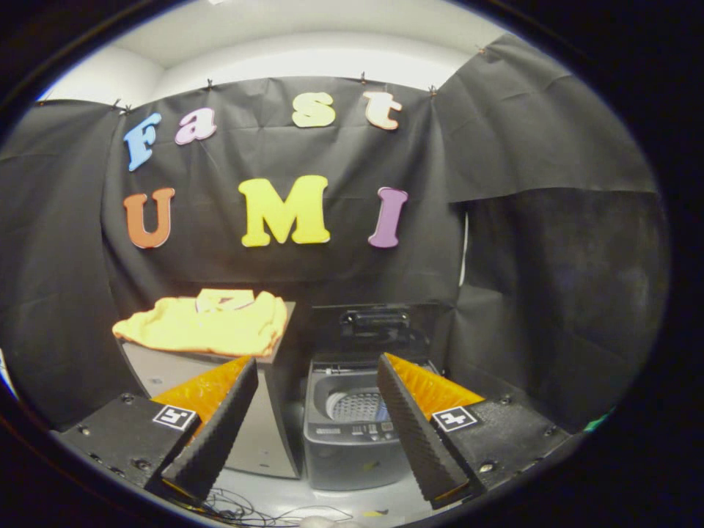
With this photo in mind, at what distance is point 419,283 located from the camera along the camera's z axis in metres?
1.08

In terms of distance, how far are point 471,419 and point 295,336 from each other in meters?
0.58

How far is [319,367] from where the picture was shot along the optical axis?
0.68 metres

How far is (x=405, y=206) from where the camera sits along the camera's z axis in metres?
1.01

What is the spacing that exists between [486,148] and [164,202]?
1348 millimetres

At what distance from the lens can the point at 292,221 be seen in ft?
3.09

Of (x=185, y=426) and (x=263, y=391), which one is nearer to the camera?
(x=185, y=426)

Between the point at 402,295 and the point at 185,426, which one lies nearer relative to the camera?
the point at 185,426

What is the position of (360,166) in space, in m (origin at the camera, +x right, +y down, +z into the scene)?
(0.046, -0.472, 0.945)

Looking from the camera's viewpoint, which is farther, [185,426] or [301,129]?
[301,129]

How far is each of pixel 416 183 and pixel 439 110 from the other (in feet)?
1.58

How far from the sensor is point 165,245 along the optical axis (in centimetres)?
86.7

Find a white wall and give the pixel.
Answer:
(317,56)

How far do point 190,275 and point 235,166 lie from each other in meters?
0.60

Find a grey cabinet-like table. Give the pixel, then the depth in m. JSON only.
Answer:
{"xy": [269, 432], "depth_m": 0.382}

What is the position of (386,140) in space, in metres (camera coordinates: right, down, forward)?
(0.172, -0.631, 0.937)

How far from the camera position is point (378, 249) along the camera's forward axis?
1.03 meters

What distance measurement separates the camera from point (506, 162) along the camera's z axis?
22.79 inches

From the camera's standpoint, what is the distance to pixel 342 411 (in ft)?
2.01

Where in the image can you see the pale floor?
(354, 498)
